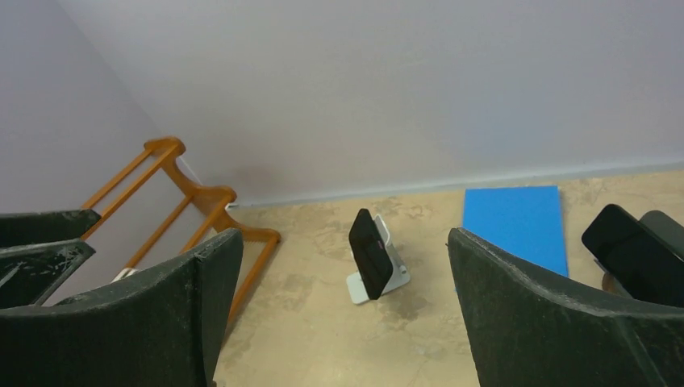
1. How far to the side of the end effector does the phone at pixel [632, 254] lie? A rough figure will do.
right: 14 inches
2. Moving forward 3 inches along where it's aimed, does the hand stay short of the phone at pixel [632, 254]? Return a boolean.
true
